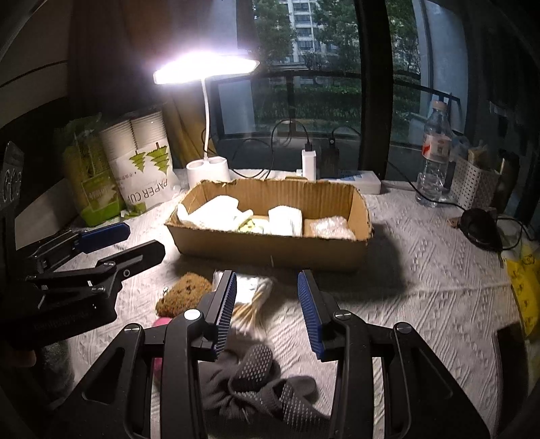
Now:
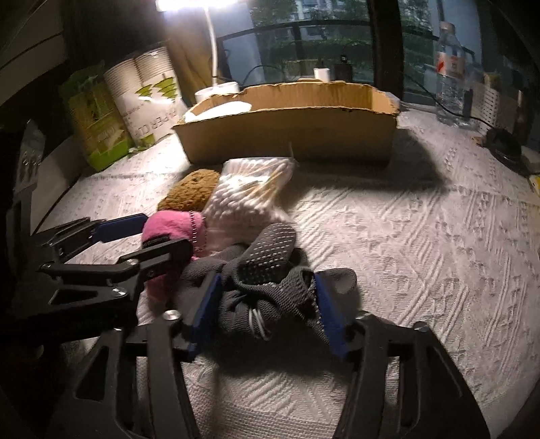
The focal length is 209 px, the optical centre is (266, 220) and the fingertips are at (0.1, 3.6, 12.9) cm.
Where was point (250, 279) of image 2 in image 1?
[241, 388]
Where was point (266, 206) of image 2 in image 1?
[248, 329]
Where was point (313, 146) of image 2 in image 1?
[292, 260]
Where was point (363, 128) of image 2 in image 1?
[338, 250]
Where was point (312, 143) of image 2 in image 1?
[291, 259]
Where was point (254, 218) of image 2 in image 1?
[239, 337]
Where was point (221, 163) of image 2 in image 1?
[211, 271]
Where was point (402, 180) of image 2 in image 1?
[366, 291]
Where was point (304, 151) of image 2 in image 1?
[283, 261]
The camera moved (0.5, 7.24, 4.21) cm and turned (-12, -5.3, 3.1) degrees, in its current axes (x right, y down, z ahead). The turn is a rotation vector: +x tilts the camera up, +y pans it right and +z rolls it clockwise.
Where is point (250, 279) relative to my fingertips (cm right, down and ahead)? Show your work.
Match in image 1: (241, 388)
Lens distortion: too large to triangulate
Depth ≈ 11.1 cm
Right of the camera = (x - centre x) × depth / focal length = (250 - 266) × 11.1 / 209 = -0.8 cm
Down from the camera = (y - centre y) × depth / focal length = (279 - 220) × 11.1 / 209 = 3.1 cm
Offset = (right, down, depth) - fingertips = (-0.8, 3.1, 11.1) - (0.1, 3.6, 12.9) = (-0.9, -0.5, -1.8) cm
Between the fingers? yes
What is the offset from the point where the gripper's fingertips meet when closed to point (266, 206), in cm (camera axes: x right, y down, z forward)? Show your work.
Match in image 1: (248, 329)
Lens distortion: too large to triangulate
Depth ≈ 14.9 cm
Right of the camera = (x - centre x) × depth / focal length = (266 - 266) × 14.9 / 209 = 0.0 cm
Down from the camera = (y - centre y) × depth / focal length = (206 - 220) × 14.9 / 209 = -1.0 cm
Offset = (right, down, depth) - fingertips = (0.0, -1.0, 14.9) - (0.1, 3.6, 12.9) = (-0.1, -4.6, 2.0) cm
Between the fingers? no
